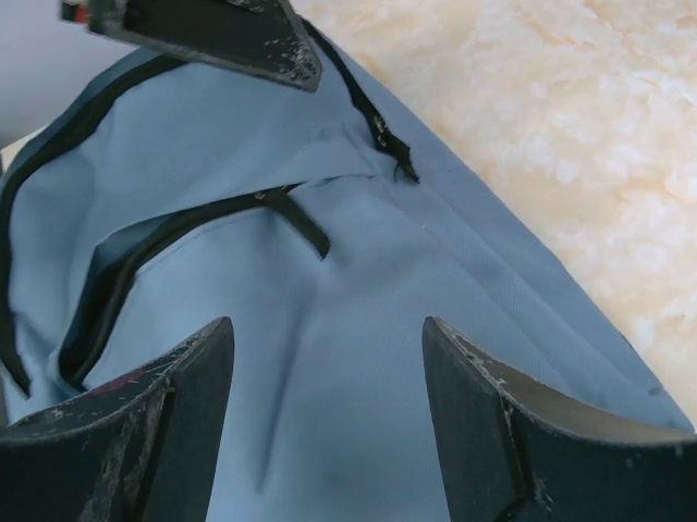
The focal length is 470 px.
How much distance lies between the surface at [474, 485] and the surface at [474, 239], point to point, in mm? Approximately 143 mm.
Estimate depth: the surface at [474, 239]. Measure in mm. 221 mm.
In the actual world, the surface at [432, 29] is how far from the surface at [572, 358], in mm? I get 361 mm.
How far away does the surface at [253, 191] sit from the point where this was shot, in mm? The depth is 209 mm.
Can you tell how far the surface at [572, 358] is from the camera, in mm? Depth: 183 mm.
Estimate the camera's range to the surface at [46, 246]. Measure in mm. Roughly 321 mm.
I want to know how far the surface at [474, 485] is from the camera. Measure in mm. Depth: 93 mm.
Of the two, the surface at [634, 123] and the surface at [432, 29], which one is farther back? The surface at [432, 29] lies farther out.
